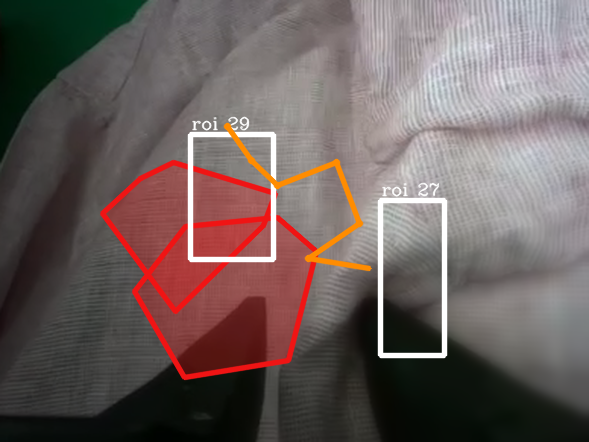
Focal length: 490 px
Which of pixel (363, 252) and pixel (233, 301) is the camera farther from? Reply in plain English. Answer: That's pixel (233, 301).
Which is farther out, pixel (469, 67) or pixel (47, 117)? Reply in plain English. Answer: Pixel (47, 117) lies farther out.
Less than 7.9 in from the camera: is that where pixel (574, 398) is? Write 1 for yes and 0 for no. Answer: 1
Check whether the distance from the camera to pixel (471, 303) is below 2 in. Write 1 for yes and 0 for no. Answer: 0
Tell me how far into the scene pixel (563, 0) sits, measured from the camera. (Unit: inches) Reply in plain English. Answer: It's about 4.7 in away.
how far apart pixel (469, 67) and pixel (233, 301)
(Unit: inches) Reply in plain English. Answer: 3.2 in
